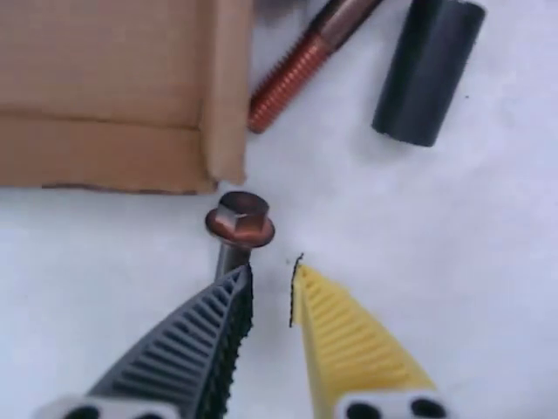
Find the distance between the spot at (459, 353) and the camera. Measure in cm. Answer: 17.9 cm
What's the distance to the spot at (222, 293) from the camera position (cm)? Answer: 11.1 cm
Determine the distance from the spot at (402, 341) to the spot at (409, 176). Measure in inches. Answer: 2.9 in
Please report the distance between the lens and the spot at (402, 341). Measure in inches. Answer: 6.7 in
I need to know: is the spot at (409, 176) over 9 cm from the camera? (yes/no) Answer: Yes
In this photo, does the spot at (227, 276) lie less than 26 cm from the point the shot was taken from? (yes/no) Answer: Yes
